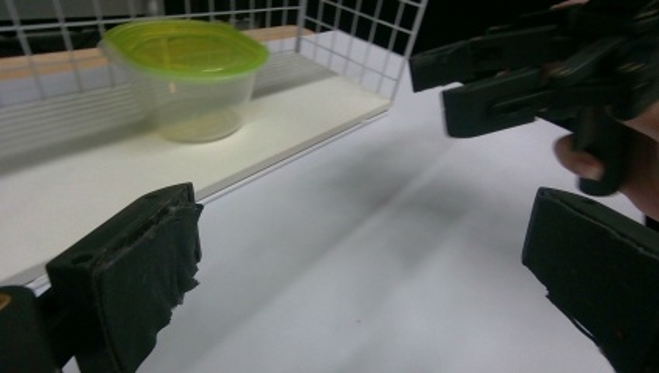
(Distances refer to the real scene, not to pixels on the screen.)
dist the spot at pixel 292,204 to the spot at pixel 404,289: 9.8 cm
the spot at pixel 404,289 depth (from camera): 21.0 cm
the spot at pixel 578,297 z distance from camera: 7.4 cm
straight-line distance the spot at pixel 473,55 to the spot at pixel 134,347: 22.4 cm
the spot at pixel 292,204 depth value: 24.9 cm
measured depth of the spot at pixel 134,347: 6.2 cm
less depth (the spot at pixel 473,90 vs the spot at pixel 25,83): The spot at pixel 473,90
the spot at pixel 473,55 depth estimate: 20.9 cm
